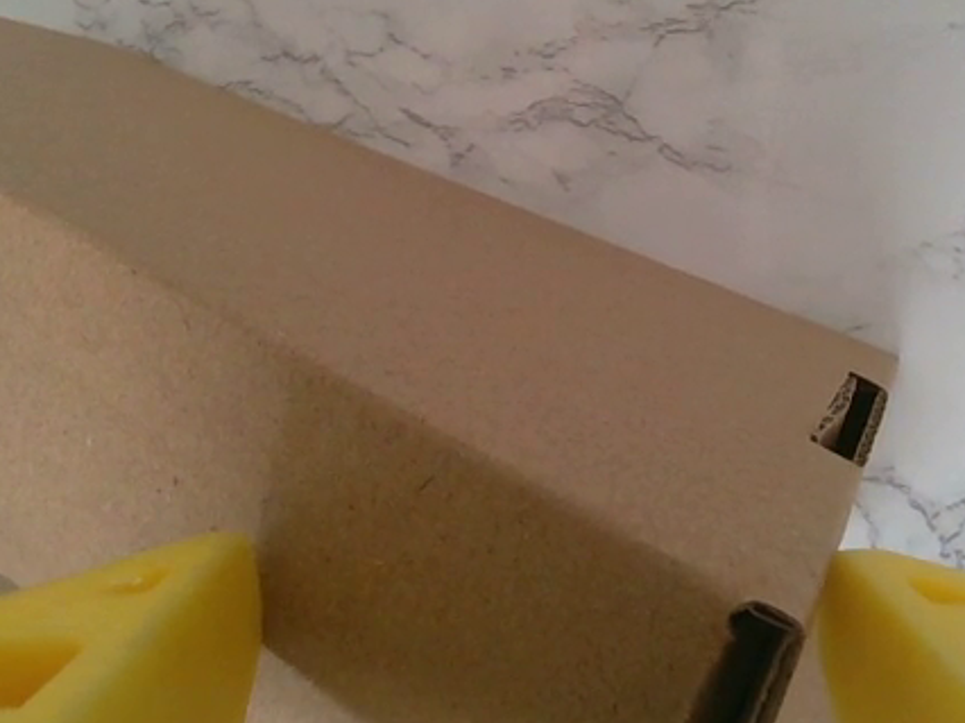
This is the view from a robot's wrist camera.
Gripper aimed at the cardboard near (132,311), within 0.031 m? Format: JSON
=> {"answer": false}
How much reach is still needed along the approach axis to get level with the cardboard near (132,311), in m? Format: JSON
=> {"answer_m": 0.019}
